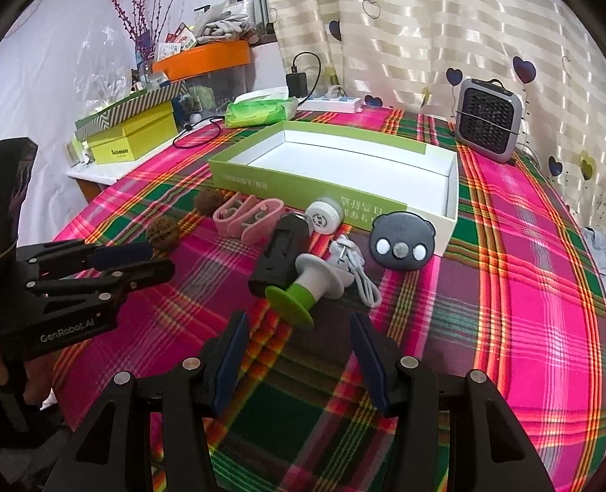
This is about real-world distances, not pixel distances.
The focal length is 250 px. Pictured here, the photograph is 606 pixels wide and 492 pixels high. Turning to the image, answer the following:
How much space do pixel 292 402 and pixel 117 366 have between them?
122 mm

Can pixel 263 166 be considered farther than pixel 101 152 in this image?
No

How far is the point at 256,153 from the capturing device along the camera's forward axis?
0.301m

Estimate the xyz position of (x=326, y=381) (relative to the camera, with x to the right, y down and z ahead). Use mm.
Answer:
(12, 70, 113)

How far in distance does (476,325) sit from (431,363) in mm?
44

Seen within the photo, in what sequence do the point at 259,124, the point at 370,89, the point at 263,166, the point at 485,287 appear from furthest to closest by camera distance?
the point at 370,89 → the point at 259,124 → the point at 263,166 → the point at 485,287

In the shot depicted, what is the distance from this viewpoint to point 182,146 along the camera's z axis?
1.345 ft

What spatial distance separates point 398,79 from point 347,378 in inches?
23.90

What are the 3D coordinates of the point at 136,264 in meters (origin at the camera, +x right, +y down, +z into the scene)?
(-0.109, 0.011, 0.133)

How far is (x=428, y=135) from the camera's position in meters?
0.375

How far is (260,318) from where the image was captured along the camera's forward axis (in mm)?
143

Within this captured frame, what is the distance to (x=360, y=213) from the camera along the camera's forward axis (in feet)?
0.604

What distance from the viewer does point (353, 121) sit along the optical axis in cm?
42.0

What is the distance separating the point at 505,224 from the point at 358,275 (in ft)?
0.610

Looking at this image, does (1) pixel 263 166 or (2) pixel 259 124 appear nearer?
(1) pixel 263 166

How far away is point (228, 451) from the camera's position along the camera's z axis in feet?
0.280

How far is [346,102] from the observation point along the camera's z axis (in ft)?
1.515

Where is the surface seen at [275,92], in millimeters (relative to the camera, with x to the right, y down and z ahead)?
(-51, -304, 411)

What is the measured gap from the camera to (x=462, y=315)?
131mm

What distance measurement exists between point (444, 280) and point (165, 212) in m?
0.277

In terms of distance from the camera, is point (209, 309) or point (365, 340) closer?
point (365, 340)

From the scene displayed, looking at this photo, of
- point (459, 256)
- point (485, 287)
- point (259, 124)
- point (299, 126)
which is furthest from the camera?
point (259, 124)

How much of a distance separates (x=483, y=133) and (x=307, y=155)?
30.5 cm
